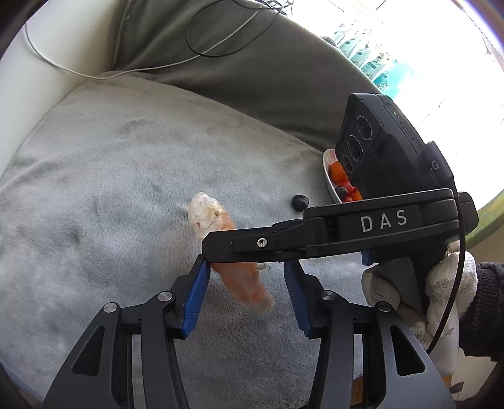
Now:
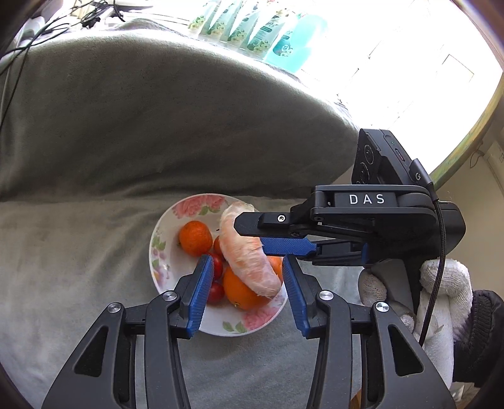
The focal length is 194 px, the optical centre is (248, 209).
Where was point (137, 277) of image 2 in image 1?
[306, 176]
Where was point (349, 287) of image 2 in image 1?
hidden
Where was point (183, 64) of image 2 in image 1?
[358, 79]
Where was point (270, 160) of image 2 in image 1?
hidden
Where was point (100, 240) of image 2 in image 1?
[283, 147]
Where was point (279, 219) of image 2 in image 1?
moved
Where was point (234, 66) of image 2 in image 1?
[376, 90]
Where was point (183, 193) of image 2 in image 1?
[322, 151]
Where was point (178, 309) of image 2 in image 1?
on the gripper
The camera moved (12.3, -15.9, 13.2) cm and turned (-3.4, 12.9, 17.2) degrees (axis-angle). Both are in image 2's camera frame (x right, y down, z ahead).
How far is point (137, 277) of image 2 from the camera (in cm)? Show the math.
Same point in image 1: (306, 176)
Lens distortion: too large to triangulate
Estimated depth: about 17.6 cm
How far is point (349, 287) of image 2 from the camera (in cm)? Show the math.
Same point in image 1: hidden, so can't triangulate
Estimated depth: about 31.7 cm
